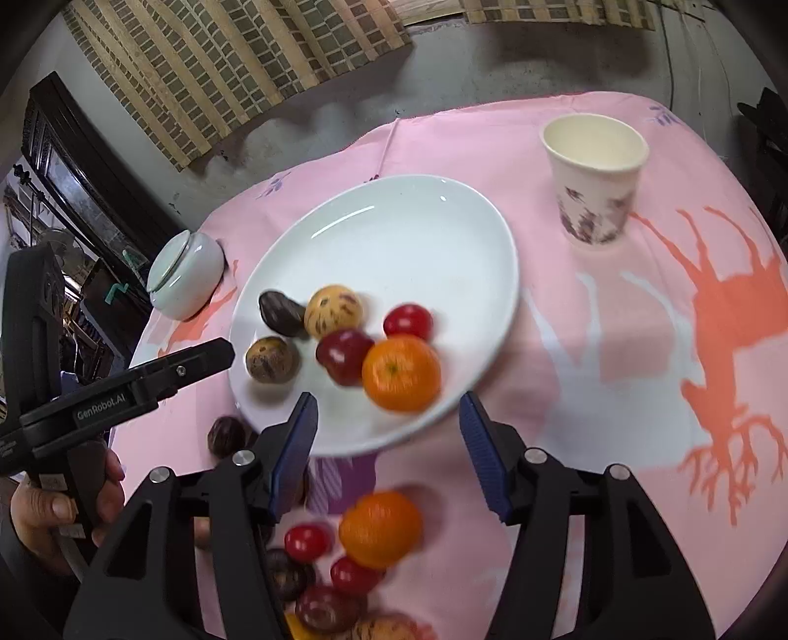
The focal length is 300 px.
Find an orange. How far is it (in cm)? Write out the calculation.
Pixel: (402, 373)
Edges: (361, 374), (441, 374)
Apparent size = 441 - 361 = 80 px
Actual size ≈ 4.5 cm
Distance = focal length × actual size / apparent size = 300 × 4.5 / 80 = 16.9 cm
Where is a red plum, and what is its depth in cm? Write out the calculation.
Pixel: (344, 356)
Edges: (334, 381), (351, 329)
Apparent size = √((351 - 334)² + (381 - 329)²) = 55 px
Actual size ≈ 3.5 cm
Distance = focal length × actual size / apparent size = 300 × 3.5 / 55 = 19.1 cm
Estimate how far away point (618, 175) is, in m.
0.115
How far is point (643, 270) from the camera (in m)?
0.154
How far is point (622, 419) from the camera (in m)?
0.126
